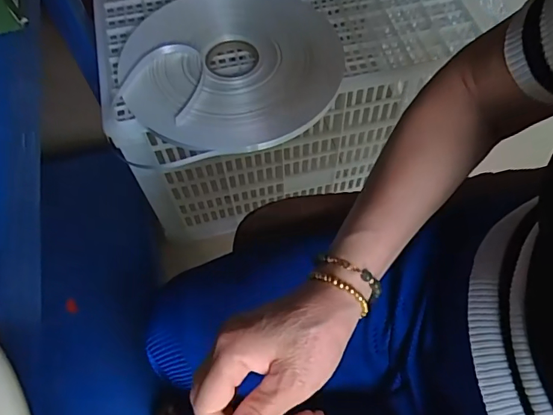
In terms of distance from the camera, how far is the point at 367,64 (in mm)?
775

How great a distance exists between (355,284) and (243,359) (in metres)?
0.081

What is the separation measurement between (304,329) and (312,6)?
0.759 meters

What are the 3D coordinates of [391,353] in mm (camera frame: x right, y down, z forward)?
(97, 124, 385)

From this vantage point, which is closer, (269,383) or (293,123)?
(269,383)

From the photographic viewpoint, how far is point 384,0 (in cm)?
85.7

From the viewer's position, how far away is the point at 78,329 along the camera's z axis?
0.854m

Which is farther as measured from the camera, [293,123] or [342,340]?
[293,123]

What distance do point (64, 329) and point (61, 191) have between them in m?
0.264

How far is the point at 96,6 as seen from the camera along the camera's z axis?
892 millimetres

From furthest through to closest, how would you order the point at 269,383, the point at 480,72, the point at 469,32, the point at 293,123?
the point at 469,32, the point at 293,123, the point at 480,72, the point at 269,383

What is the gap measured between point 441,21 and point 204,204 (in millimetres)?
584

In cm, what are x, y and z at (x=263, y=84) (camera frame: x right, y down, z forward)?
(-2.0, -19.4, 72.2)

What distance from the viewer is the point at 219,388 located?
26.6cm

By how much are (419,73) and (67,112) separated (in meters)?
0.771

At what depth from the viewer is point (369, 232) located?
0.295 meters

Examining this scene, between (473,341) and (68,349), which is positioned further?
(68,349)

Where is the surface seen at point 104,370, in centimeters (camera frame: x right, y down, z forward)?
(-30.9, 29.3, 83.8)

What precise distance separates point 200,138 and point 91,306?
43.2 centimetres

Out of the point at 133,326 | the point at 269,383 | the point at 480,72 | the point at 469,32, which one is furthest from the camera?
the point at 133,326

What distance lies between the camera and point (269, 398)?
0.855 feet

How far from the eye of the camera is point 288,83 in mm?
726

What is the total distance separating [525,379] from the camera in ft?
0.951
